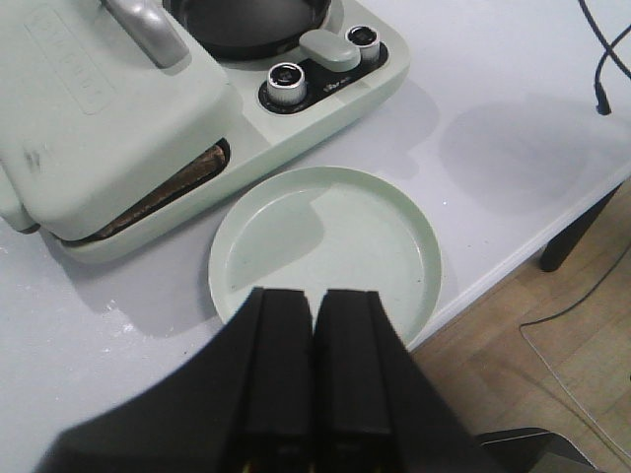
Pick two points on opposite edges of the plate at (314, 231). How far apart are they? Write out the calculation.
Actual size ≈ 18.2 cm
Edges: (215, 236), (440, 263)
Size in the image = √((440 - 215)² + (263 - 236)²) = 227 px
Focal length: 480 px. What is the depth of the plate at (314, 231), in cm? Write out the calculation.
Depth = focal length × actual size / size in the image = 480 × 18.2 / 227 = 38.5 cm
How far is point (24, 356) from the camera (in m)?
0.367
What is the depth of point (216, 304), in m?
0.359
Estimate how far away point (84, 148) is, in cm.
32.6
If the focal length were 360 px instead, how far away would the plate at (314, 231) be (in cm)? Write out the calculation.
Depth = focal length × actual size / size in the image = 360 × 18.2 / 227 = 28.9 cm
